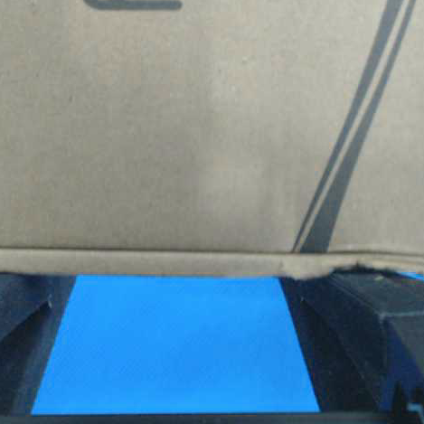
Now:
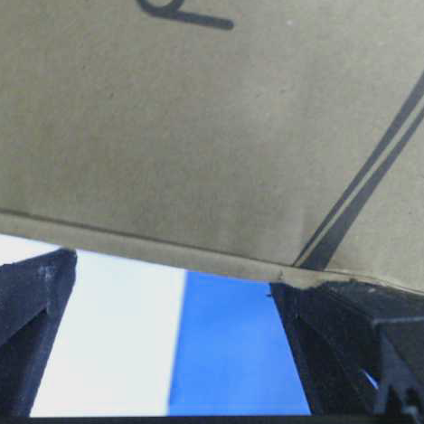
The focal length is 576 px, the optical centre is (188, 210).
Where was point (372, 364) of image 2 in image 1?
on the gripper
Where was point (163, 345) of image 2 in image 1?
out of view
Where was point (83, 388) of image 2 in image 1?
out of view
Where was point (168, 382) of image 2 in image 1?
out of view
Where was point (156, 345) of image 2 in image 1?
out of view
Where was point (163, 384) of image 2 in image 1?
out of view
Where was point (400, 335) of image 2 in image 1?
on the gripper
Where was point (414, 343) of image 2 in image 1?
on the gripper
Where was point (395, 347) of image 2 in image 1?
on the gripper
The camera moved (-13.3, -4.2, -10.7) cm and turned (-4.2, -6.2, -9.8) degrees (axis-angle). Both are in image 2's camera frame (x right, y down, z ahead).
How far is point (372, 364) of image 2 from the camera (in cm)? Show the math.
In image 1: it moves with the camera, so can't triangulate
Depth by eye ≈ 9.4 cm
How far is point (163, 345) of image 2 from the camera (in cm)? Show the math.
In image 1: out of view, so can't triangulate
Depth by eye ≈ 36.4 cm
